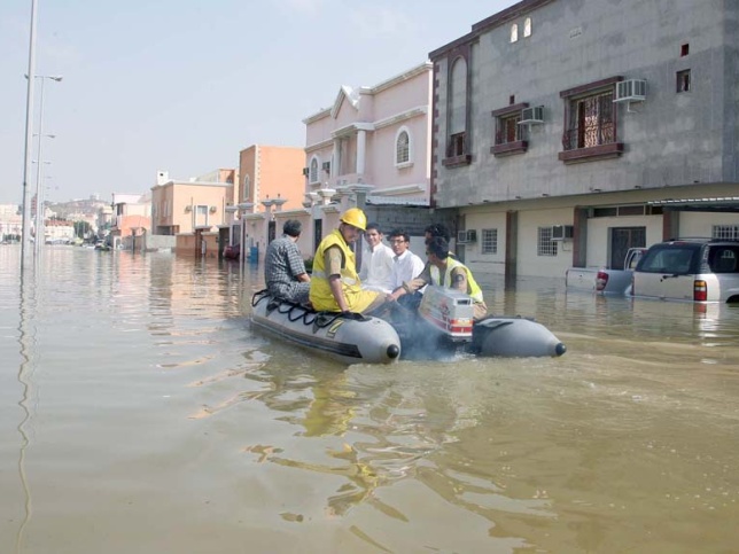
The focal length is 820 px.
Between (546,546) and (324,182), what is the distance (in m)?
40.8

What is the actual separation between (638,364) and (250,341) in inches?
191

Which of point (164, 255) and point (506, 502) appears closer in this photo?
point (506, 502)

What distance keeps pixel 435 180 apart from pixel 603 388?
2530cm

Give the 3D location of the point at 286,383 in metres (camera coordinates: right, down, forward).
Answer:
(-0.78, 1.00, 7.75)

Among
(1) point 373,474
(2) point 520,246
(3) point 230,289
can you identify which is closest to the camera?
(1) point 373,474

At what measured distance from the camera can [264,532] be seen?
3908mm

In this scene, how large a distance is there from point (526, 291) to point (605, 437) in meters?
16.4

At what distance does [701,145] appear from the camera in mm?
19874

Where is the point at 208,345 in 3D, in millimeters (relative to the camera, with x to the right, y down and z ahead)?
(-1985, 849, 10237)

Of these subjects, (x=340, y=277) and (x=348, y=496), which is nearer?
(x=348, y=496)

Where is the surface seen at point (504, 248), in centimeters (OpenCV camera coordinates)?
(509, -108, 3088)

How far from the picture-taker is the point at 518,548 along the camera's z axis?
3.71 metres

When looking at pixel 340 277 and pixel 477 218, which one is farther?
pixel 477 218

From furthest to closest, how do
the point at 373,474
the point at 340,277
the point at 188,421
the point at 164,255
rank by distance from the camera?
the point at 164,255 > the point at 340,277 > the point at 188,421 > the point at 373,474

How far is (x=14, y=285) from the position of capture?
69.4ft

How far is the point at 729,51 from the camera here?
19493 millimetres

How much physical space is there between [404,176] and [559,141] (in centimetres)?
1090

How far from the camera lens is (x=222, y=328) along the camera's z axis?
12121mm

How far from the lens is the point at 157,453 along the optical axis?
5246 millimetres

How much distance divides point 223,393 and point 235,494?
277 centimetres

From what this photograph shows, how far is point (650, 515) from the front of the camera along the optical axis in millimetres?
4106

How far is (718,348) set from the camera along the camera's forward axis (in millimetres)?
10120
